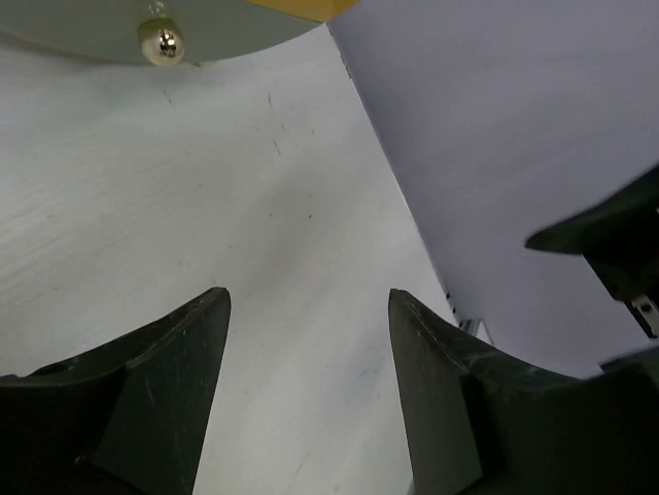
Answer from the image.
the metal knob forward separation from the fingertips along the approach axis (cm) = 12.9
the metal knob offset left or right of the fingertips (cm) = left 7.7
